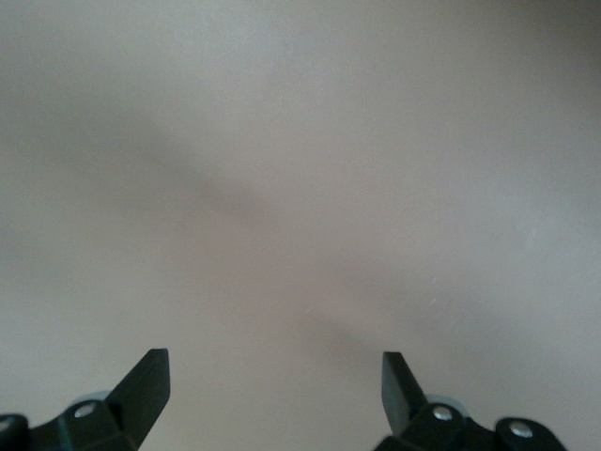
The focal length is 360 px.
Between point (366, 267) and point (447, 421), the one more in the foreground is point (447, 421).
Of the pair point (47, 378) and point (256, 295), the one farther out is point (47, 378).
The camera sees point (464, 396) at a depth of 0.38m.
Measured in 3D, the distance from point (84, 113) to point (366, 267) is 0.33m.
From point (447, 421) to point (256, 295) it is 0.30m.
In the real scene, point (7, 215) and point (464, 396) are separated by 0.54m, point to point.
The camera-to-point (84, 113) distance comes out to 0.37m.
